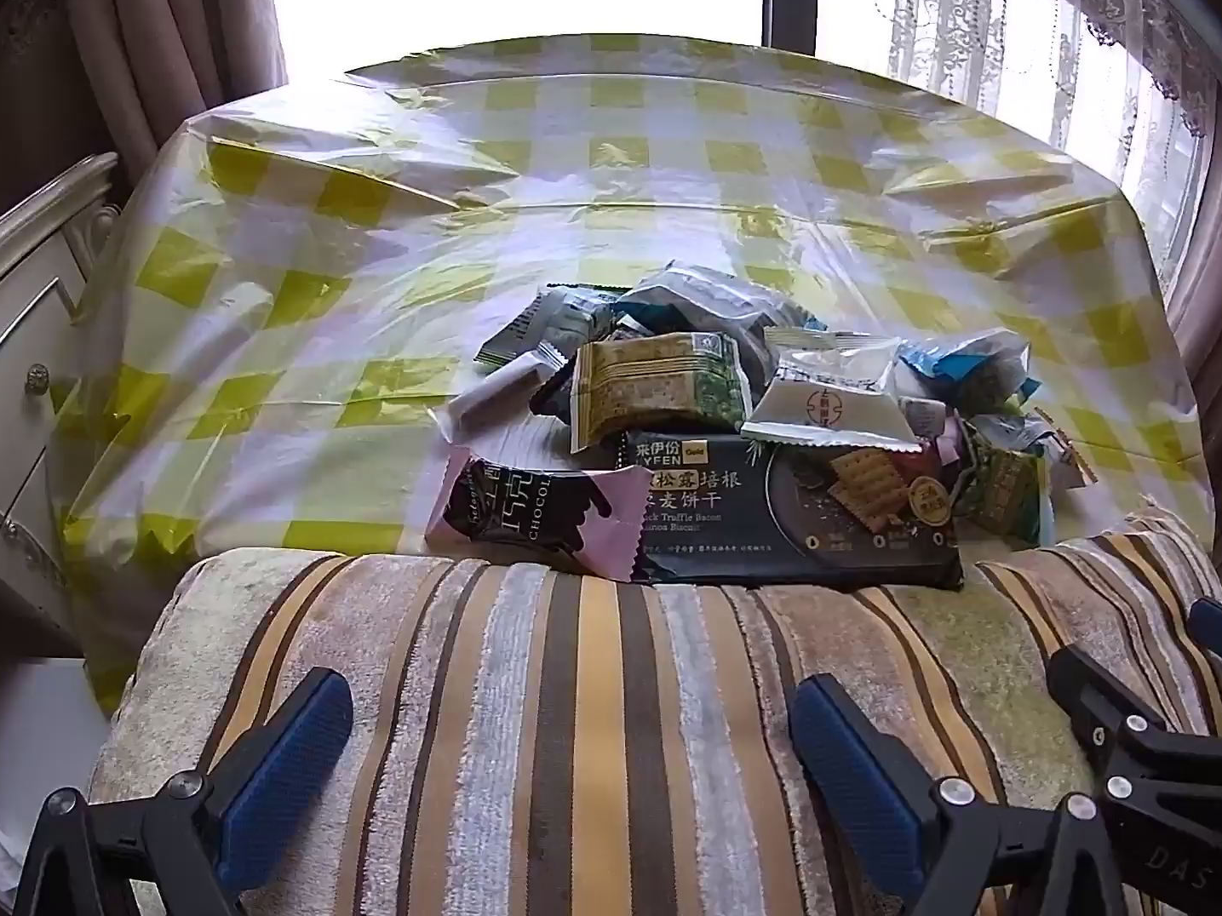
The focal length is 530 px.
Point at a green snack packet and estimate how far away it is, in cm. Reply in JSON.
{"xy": [677, 375], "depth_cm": 19.1}
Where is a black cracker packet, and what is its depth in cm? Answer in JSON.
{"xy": [739, 510], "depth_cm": 16.8}
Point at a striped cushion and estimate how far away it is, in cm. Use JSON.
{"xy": [569, 825], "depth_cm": 8.8}
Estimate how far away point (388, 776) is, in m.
0.10
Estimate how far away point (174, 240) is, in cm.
25.9
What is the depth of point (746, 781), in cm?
9.4
